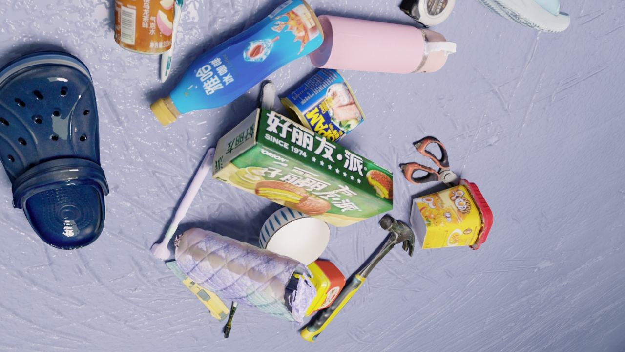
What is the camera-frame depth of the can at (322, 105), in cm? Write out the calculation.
Edge pixels: (305, 80), (346, 134)
True size parallel to the image plane ~ 9.5 cm
Apparent size = sqrt((346 - 305)**2 + (134 - 80)**2) = 68 px
Focal length ~ 450 px
Depth = focal length * true size / apparent size = 450 * 9.5 / 68 = 62.9 cm
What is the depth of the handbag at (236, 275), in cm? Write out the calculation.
Edge pixels: (174, 246), (315, 296)
True size parallel to the image plane ~ 21.8 cm
Apparent size = sqrt((315 - 174)**2 + (296 - 246)**2) = 150 px
Depth = focal length * true size / apparent size = 450 * 21.8 / 150 = 65.4 cm
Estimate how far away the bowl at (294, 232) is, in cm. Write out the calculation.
Edge pixels: (263, 223), (325, 247)
True size parallel to the image plane ~ 10.9 cm
Apparent size = sqrt((325 - 263)**2 + (247 - 223)**2) = 66 px
Depth = focal length * true size / apparent size = 450 * 10.9 / 66 = 74.3 cm
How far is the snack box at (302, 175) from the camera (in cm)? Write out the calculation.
Edge pixels: (219, 139), (392, 208)
True size parallel to the image plane ~ 26.0 cm
Apparent size = sqrt((392 - 219)**2 + (208 - 139)**2) = 186 px
Depth = focal length * true size / apparent size = 450 * 26.0 / 186 = 62.9 cm
